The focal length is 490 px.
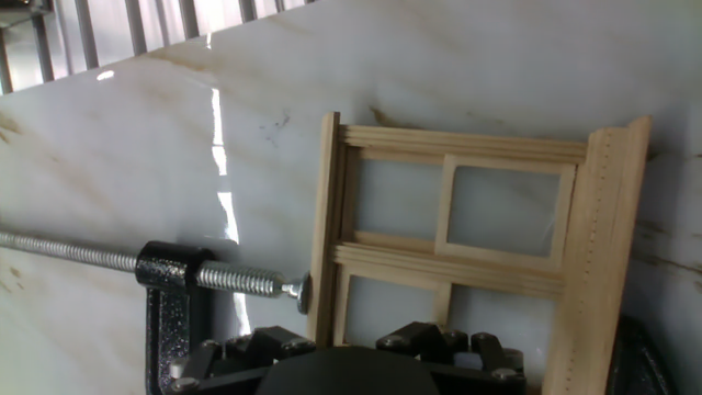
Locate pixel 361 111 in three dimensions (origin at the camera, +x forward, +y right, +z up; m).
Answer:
(0.268, 0.004, 0.044)

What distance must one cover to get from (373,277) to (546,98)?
124 mm

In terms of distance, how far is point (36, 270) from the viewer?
0.360 m

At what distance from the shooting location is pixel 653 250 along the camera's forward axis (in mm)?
229

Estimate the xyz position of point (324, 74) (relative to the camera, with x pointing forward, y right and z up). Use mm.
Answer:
(273, -17, 65)

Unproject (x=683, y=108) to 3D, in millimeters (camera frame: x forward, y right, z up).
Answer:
(220, 146, 37)

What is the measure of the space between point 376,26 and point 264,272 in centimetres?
14.7

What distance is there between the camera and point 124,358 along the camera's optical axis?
1.119 ft

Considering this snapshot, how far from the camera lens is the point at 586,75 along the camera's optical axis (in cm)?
23.1

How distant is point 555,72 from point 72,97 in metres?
0.300

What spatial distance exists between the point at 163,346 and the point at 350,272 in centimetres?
13.2

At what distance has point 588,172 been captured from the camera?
22.1 cm

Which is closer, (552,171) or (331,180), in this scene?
(552,171)

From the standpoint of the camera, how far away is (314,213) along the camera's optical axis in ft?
0.927

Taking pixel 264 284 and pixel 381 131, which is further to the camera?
pixel 264 284

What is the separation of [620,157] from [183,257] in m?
0.232

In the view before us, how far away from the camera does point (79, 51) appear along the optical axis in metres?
0.331

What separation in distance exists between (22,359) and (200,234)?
0.195 meters

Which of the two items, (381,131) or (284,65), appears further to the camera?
(284,65)

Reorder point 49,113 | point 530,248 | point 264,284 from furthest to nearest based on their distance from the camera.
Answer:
point 49,113 → point 264,284 → point 530,248

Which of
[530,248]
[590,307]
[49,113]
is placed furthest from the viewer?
[49,113]

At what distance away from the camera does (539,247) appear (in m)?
0.240

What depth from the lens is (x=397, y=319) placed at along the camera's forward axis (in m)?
0.269
